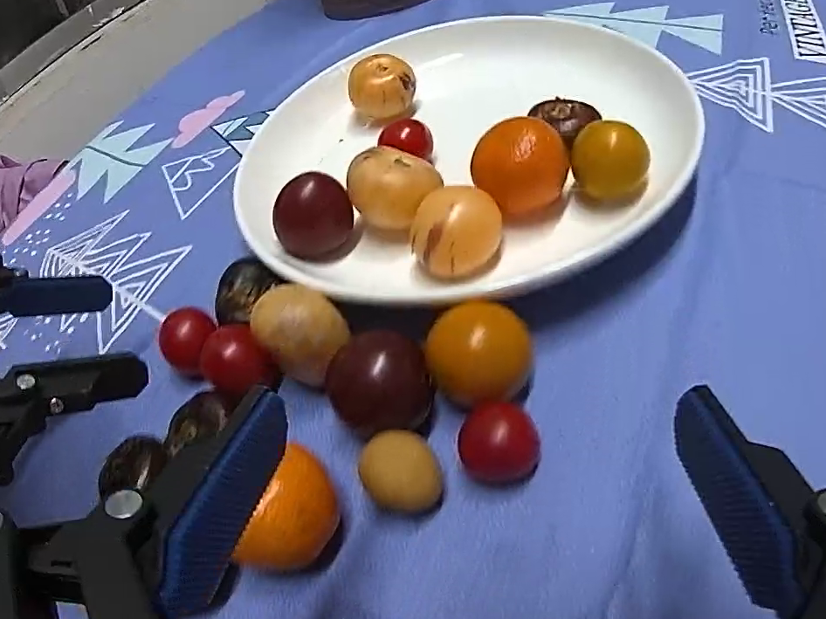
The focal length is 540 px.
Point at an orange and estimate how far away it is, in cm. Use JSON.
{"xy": [519, 158], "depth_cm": 23.1}
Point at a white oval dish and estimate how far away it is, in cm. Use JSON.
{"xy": [479, 72], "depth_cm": 36.1}
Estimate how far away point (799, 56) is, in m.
0.348
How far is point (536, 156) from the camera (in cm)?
23.0
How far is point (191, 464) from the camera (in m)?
0.079
